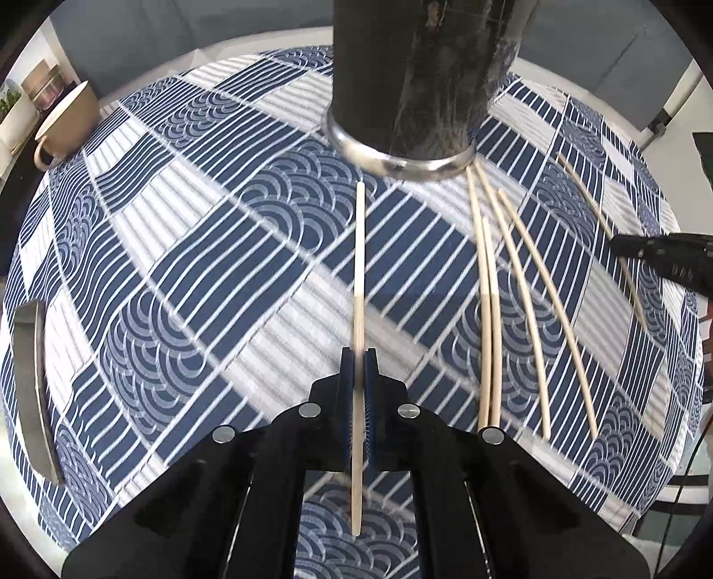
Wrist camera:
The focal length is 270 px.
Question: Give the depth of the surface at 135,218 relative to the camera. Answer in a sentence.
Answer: The estimated depth of the surface at 135,218 from the camera is 145 mm.

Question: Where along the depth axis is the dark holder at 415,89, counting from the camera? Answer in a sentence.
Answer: Measured from the camera, the dark holder at 415,89 is 106 mm away.

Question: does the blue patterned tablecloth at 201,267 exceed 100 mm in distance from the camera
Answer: yes

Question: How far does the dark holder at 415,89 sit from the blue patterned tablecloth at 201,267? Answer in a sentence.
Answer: The distance separating the blue patterned tablecloth at 201,267 and the dark holder at 415,89 is roughly 148 mm.

